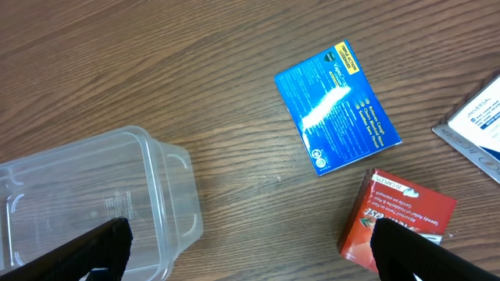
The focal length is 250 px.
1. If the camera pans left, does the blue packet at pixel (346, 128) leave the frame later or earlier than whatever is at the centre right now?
earlier
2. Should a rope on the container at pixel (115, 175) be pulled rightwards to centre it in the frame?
yes
